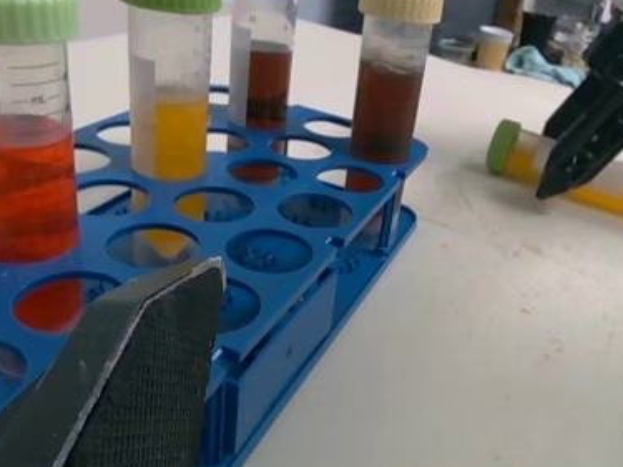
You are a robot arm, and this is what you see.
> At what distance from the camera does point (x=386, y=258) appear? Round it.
30 cm.
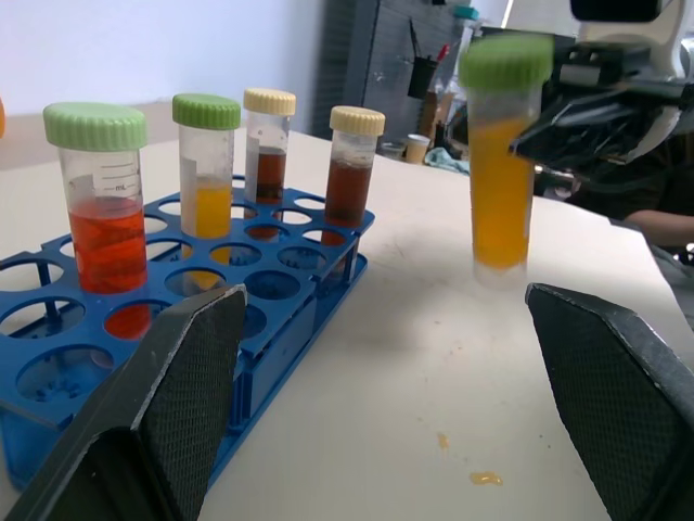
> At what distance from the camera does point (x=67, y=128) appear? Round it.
15 cm.
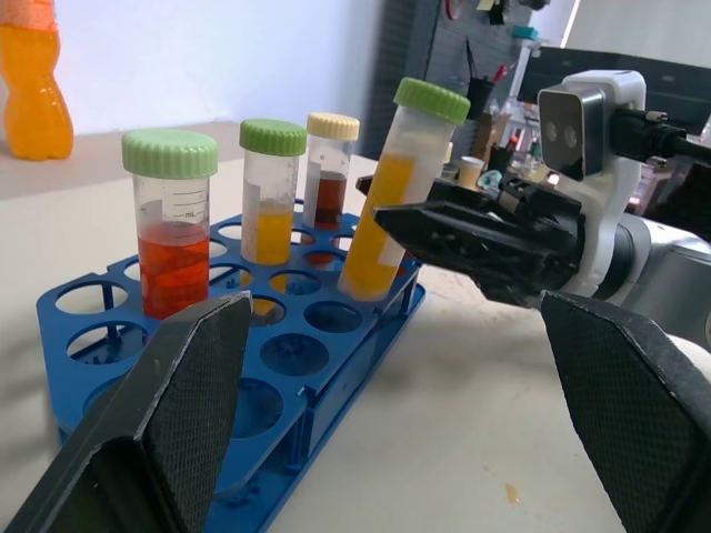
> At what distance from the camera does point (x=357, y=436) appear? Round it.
20 cm.
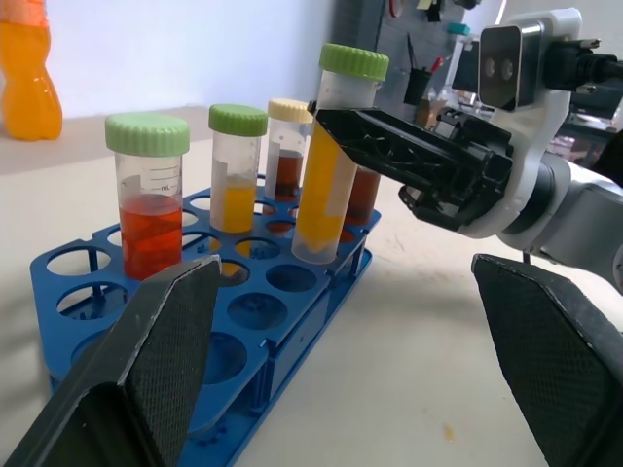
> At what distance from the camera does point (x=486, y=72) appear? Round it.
20 cm.
